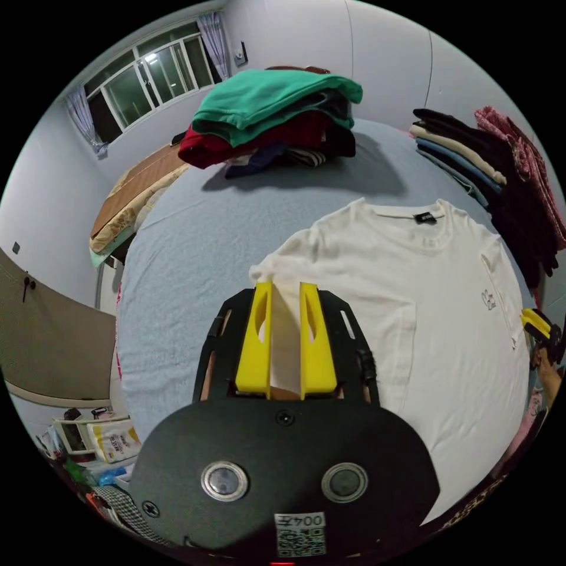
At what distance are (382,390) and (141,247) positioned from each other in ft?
1.665

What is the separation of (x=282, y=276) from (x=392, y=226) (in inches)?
8.18

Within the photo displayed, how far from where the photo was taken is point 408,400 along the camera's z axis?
0.144 metres

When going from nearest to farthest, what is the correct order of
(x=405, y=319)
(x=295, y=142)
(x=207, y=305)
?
1. (x=405, y=319)
2. (x=207, y=305)
3. (x=295, y=142)

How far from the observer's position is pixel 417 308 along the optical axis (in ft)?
0.610

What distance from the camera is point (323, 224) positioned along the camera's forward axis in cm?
24.3

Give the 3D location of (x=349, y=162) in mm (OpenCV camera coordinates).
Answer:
(161, -313, 326)

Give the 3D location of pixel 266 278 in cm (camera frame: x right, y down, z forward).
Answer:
(-2.5, -1.2, 21.7)

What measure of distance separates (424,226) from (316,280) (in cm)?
24.7

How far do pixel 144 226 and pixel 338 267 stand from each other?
45.9 cm

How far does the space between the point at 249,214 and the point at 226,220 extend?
4.4 centimetres

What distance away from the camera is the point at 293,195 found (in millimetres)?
287

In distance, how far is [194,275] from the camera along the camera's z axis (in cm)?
24.2

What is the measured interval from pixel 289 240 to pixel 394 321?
0.179 m

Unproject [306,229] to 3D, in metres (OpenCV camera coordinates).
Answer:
(0.031, -0.087, 0.237)

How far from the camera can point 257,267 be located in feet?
0.727

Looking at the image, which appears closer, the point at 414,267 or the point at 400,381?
the point at 400,381

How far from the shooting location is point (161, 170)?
1.103 m

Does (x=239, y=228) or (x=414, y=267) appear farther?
(x=239, y=228)

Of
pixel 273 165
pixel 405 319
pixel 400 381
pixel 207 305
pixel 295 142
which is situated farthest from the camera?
pixel 273 165

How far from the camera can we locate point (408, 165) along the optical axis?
324 millimetres

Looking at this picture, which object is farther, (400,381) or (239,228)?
(239,228)

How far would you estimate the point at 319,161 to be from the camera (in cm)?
30.0
